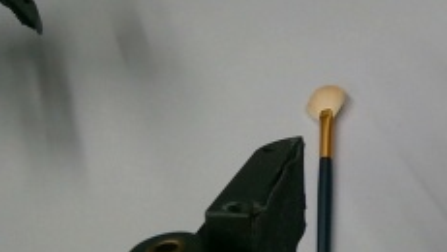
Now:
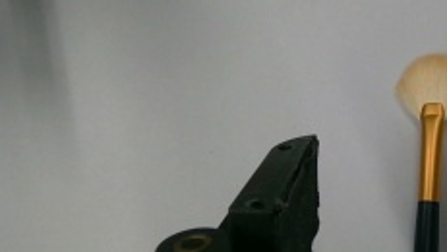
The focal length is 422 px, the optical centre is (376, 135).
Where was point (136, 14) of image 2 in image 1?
[133, 91]
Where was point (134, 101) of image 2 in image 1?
[133, 140]
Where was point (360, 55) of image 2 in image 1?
[282, 94]
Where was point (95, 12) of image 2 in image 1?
[104, 93]
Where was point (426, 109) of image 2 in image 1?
[322, 112]
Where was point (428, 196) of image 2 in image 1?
[324, 155]
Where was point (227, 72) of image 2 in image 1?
[198, 115]
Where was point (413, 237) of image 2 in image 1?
[318, 182]
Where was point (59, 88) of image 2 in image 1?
[77, 140]
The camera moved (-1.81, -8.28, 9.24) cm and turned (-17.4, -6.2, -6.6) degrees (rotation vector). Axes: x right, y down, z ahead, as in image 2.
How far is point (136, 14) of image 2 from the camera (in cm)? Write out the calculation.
In image 1: (133, 91)
Lens distortion: small
With the camera's turn undone = (133, 91) rotated by (17.4, 6.2, 6.6) degrees = (186, -68)
Parallax in y = -68 - 14 = -82 px
Pixels from centre = -68 - 135 = -203 px
Depth = (focal length × move down - pixels from centre × move ahead) / parallax = (422 × (-8.28) - (-203) × 9.24) / (-82) = (-3494.16 - (-1875.72)) / (-82) = -1618.44 / (-82) = 19.7 cm
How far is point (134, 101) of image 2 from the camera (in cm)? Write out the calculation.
In image 1: (133, 140)
Lens distortion: small
With the camera's turn undone = (133, 140) rotated by (17.4, 6.2, 6.6) degrees = (188, -14)
Parallax in y = -14 - 101 = -115 px
Pixels from centre = -14 - 135 = -149 px
Depth = (focal length × move down - pixels from centre × move ahead) / parallax = (422 × (-8.28) - (-149) × 9.24) / (-115) = (-3494.16 - (-1376.76)) / (-115) = -2117.4 / (-115) = 18.4 cm
